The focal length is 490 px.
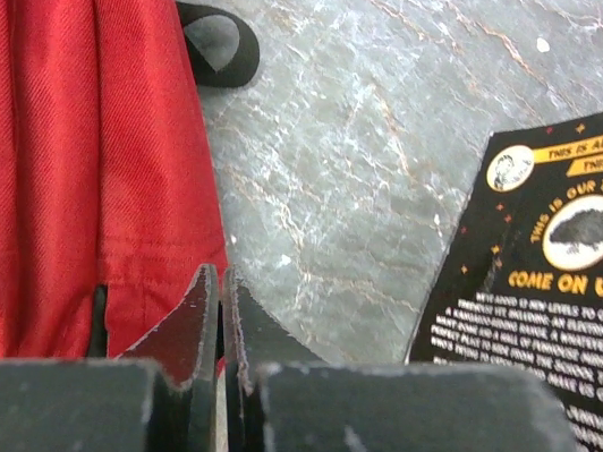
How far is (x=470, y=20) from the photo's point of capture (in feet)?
0.875

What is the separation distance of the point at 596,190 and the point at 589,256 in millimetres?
27

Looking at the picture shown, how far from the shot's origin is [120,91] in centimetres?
17.4

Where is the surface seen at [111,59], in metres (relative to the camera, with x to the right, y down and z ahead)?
(-0.071, -0.062, 0.173)

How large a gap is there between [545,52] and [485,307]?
146mm

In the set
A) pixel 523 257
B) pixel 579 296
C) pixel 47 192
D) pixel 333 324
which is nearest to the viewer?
pixel 47 192

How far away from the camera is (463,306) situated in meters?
0.230

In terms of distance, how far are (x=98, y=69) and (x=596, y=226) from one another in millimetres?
190

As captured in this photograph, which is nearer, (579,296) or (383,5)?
(579,296)

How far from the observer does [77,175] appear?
0.166 metres

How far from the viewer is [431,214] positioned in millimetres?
253

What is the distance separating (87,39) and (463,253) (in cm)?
18.8

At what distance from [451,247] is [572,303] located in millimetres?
71

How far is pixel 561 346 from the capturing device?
0.595 feet

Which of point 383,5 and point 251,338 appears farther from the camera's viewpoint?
point 383,5

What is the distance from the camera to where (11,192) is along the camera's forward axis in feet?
0.483

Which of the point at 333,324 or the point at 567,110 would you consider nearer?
the point at 333,324

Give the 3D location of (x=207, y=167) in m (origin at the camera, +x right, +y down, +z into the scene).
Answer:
(-0.037, -0.023, 0.191)

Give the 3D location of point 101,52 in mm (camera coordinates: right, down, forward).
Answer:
(-75, -65, 173)

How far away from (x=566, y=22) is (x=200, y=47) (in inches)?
7.73

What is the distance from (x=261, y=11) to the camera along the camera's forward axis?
0.782 ft

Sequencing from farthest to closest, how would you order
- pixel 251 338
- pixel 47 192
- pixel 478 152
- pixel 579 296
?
pixel 478 152
pixel 579 296
pixel 47 192
pixel 251 338

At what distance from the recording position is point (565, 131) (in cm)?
22.7
